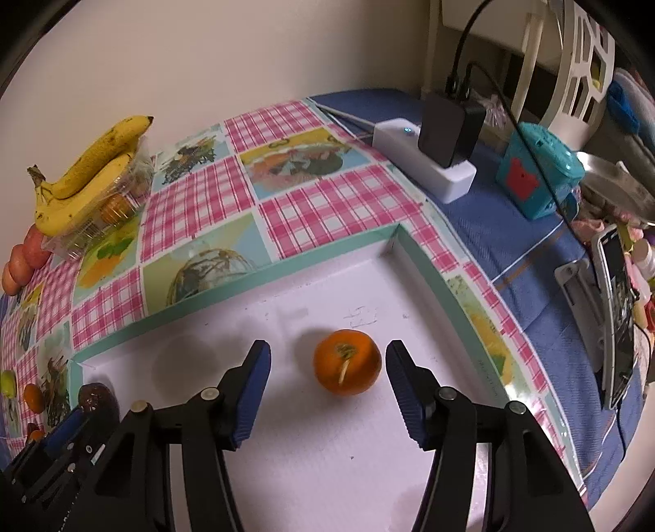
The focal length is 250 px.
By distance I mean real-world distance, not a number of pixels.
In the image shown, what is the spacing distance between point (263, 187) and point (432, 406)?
0.218 metres

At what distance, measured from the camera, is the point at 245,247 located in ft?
0.620

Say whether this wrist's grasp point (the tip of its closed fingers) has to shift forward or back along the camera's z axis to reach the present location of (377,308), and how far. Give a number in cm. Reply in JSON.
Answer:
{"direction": "forward", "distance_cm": 3.5}

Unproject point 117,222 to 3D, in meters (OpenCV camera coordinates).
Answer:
(-0.259, -0.072, 0.224)

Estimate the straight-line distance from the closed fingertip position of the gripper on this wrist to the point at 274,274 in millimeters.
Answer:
60

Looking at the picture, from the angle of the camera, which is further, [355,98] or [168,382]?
[355,98]

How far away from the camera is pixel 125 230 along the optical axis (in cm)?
22.0

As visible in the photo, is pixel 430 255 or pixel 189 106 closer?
pixel 430 255

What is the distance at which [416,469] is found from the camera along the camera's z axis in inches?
4.42

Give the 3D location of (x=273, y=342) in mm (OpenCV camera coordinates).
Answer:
(-34, 40, 157)

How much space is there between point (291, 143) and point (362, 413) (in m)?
0.290

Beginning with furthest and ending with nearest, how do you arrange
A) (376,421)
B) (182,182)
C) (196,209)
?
(182,182) → (196,209) → (376,421)

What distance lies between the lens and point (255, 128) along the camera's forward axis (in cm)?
29.7

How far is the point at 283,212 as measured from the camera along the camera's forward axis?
0.202 m

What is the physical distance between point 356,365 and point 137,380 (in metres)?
0.168

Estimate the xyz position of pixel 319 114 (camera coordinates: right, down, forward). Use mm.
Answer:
(-10, -239, 303)

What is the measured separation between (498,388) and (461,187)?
0.597ft

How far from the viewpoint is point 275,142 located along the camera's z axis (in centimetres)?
27.7

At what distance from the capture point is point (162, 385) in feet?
0.468

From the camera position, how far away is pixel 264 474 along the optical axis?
0.379 ft

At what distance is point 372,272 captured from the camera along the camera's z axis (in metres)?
0.177

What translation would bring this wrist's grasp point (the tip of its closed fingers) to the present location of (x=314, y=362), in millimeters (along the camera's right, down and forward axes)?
(-7, 8, 1)

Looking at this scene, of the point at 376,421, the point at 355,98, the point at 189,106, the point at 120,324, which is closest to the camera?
the point at 376,421

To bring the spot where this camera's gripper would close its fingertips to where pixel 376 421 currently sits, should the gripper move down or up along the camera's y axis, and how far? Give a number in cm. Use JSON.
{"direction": "down", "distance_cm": 4.6}

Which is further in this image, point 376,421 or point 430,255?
point 430,255

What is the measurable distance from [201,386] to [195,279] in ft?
0.273

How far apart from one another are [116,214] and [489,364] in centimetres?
38.3
